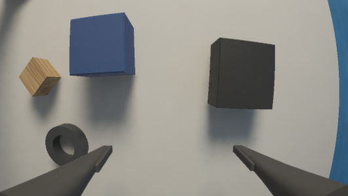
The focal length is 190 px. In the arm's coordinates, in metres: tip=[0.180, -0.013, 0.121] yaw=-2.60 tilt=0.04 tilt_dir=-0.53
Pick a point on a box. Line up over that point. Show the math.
Box: pixel (242, 74)
Where the gripper would land: (171, 130)
Error right in the picture ~ 0.067 m
Error up in the picture ~ 0.065 m
Picture right, in the arm's axes = (cos(yaw), sin(yaw)) = (cos(-2.60), sin(-2.60)) = (-0.857, -0.516)
Picture up, in the arm's axes = (-sin(yaw), cos(yaw)) = (0.516, -0.857)
Move = error right * picture right + error up * picture up = 0.067 * (-0.857, -0.516) + 0.065 * (0.516, -0.857) = (-0.024, -0.090) m
New position = tip + move = (0.180, -0.013) + (-0.024, -0.090) = (0.156, -0.103) m
Length of the move = sqrt((-0.024)**2 + (-0.090)**2) = 0.093 m
Lined up before moving (within 0.02 m)? 0.093 >= 0.02, so no
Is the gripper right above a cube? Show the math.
Cube: pixel (102, 46)
Where the gripper would land: (171, 130)
Error right in the picture ~ -0.065 m
Error up in the picture ~ 0.088 m
Picture right, in the arm's axes = (cos(yaw), sin(yaw)) = (cos(-2.60), sin(-2.60)) = (-0.857, -0.516)
Picture up, in the arm's axes = (-sin(yaw), cos(yaw)) = (0.516, -0.857)
Move = error right * picture right + error up * picture up = -0.065 * (-0.857, -0.516) + 0.088 * (0.516, -0.857) = (0.101, -0.042) m
New position = tip + move = (0.180, -0.013) + (0.101, -0.042) = (0.281, -0.055) m
Length of the move = sqrt(0.101**2 + (-0.042)**2) = 0.109 m
Lined up (within 0.02 m)? 0.109 >= 0.02, so no
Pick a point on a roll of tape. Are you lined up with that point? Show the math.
Roll of tape: pixel (56, 147)
Where the gripper would land: (171, 130)
Error right in the picture ~ -0.146 m
Error up in the picture ~ -0.030 m
Picture right, in the arm's axes = (cos(yaw), sin(yaw)) = (cos(-2.60), sin(-2.60)) = (-0.857, -0.516)
Picture up, in the arm's axes = (-sin(yaw), cos(yaw)) = (0.516, -0.857)
Move = error right * picture right + error up * picture up = -0.146 * (-0.857, -0.516) + (-0.030) * (0.516, -0.857) = (0.110, 0.101) m
New position = tip + move = (0.180, -0.013) + (0.110, 0.101) = (0.290, 0.088) m
Length of the move = sqrt(0.110**2 + 0.101**2) = 0.149 m
Lined up (within 0.02 m)? 0.149 >= 0.02, so no
